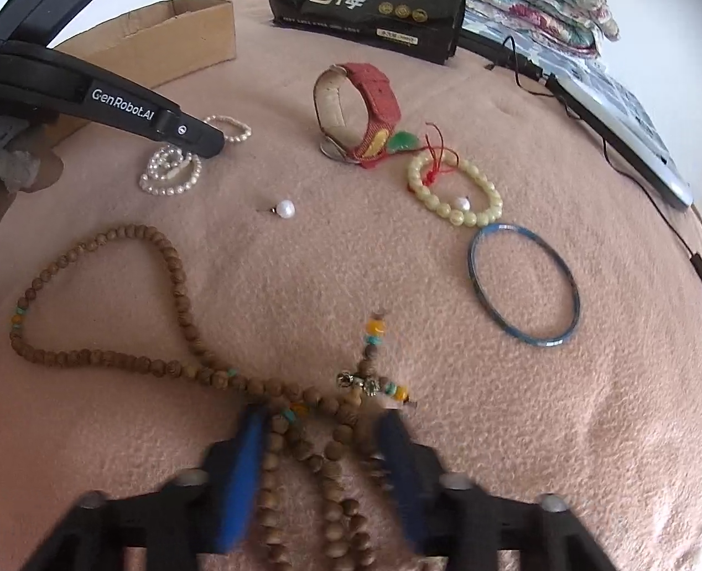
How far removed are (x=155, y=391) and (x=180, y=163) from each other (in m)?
0.132

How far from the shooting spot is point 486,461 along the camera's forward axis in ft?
0.368

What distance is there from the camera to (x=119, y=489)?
8.6 centimetres

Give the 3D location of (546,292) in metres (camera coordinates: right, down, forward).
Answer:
(0.103, 0.001, 0.159)

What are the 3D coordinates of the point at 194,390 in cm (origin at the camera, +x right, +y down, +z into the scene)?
(-5.7, 3.8, 11.1)

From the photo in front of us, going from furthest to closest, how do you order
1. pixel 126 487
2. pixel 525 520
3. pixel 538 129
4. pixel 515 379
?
pixel 538 129, pixel 515 379, pixel 126 487, pixel 525 520

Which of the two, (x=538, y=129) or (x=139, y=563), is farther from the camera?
(x=538, y=129)

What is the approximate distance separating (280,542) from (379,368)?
73mm

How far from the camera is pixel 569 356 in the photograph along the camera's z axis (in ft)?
0.464

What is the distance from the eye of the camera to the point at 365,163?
18.8cm

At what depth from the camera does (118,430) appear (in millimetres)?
97

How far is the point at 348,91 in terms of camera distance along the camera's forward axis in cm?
24.0

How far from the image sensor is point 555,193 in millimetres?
210

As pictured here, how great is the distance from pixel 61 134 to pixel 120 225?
15.7 centimetres

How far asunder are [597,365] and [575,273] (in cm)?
5.6

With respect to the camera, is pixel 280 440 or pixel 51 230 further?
pixel 51 230

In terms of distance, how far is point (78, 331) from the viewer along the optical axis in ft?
0.376

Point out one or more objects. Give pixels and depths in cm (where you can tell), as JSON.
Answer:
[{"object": "long wooden bead string", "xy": [94, 355]}, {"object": "cream bead bracelet", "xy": [459, 214]}, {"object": "pearl necklace", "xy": [172, 172]}, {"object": "dark bangle", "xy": [526, 286]}, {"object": "loose pearl", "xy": [285, 209], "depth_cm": 15.5}, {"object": "red-strap watch", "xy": [371, 103], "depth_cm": 15.1}]
